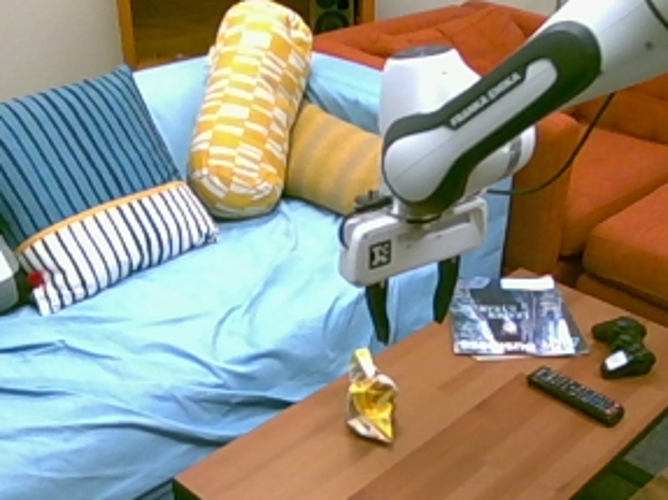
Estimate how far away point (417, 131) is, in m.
0.875
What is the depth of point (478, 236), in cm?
114.0
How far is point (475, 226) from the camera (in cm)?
113.1
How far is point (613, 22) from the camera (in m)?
0.756
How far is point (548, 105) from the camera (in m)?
0.795
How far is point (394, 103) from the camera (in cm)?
97.9
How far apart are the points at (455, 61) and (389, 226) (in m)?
0.192
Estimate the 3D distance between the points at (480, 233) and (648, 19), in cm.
42.1
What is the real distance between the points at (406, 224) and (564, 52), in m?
0.332
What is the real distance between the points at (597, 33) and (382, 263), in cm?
38.5
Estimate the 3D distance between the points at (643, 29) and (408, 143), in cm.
23.5
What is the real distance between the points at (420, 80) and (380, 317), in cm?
29.4
